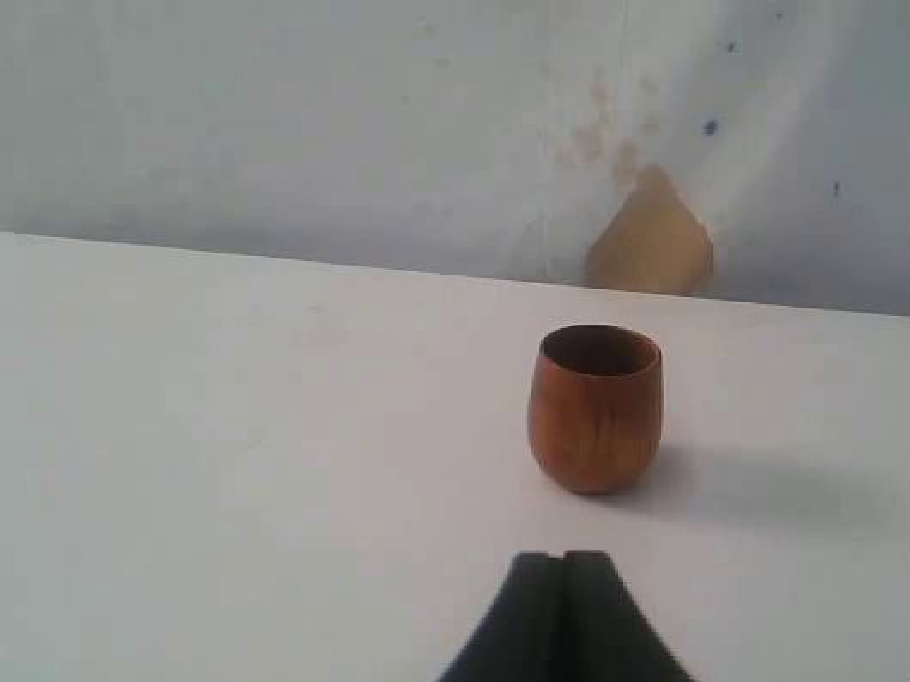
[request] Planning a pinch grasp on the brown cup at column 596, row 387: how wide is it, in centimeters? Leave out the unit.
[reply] 7
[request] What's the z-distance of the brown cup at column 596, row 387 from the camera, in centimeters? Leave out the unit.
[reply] 42
